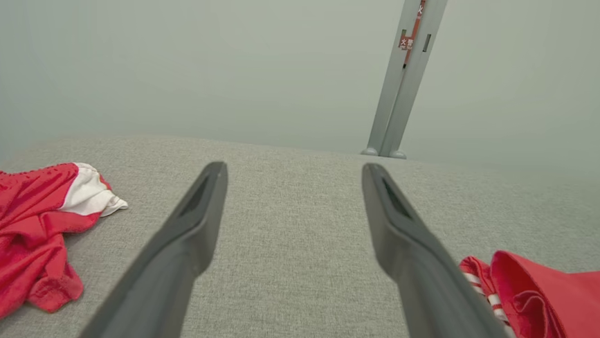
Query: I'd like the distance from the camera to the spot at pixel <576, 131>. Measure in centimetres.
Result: about 77.4 centimeters
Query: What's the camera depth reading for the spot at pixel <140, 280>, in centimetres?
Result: about 6.7 centimeters
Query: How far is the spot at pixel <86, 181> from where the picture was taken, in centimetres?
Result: about 28.2 centimeters
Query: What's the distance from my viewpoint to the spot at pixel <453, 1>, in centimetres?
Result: about 62.9 centimeters
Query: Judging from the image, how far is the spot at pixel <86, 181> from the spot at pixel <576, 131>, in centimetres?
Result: about 94.5 centimeters
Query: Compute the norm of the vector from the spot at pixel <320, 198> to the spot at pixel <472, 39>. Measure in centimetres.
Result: about 53.0 centimeters
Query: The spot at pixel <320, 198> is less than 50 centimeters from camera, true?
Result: yes
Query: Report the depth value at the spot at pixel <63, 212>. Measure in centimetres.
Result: about 25.1 centimeters
